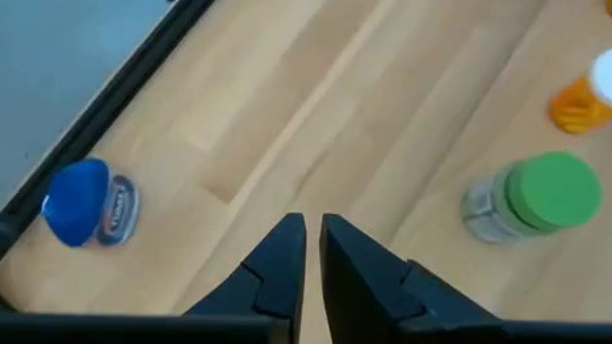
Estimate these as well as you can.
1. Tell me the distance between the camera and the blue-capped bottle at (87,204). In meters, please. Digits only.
0.306
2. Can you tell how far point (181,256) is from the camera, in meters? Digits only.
0.382
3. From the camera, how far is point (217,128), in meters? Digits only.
0.411
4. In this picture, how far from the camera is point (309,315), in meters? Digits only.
0.371
